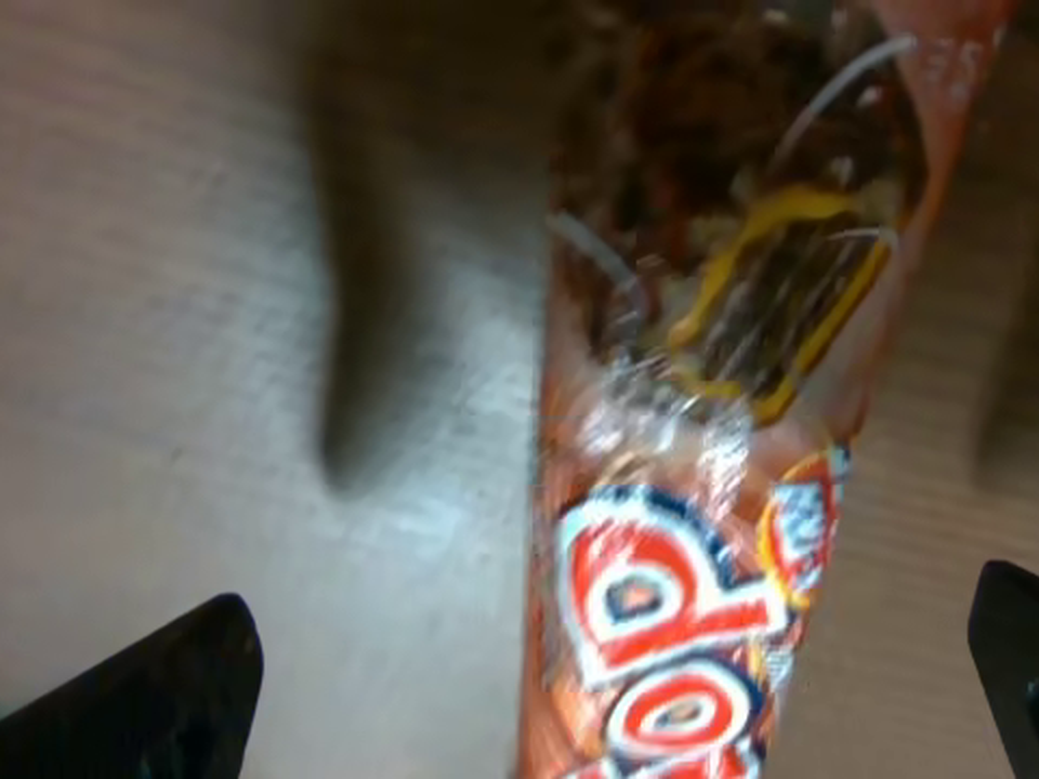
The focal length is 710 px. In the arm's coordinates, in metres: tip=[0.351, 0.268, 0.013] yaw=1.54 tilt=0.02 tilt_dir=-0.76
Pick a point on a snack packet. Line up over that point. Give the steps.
Snack packet: pixel (691, 539)
Where the gripper would land: (594, 644)
Error right in the image ~ 0.010 m
Error up in the image ~ 0.026 m
Image right, in the arm's axes = (cos(yaw), sin(yaw)) = (cos(1.54), sin(1.54)) = (0.031, 1.000)
Image up, in the arm's axes = (-sin(yaw), cos(yaw)) = (-1.000, 0.031)
Move = error right * image right + error up * image up = 0.010 * (0.031, 1.000) + 0.026 * (-1.000, 0.031) = (-0.026, 0.011) m
Goal = tip + move = (0.351, 0.268) + (-0.026, 0.011) = (0.325, 0.279) m
Distance to move = sqrt((-0.026)**2 + 0.011**2) = 0.028 m
Lined up to begin with (within 0.02 m)? 0.028 >= 0.02, so no
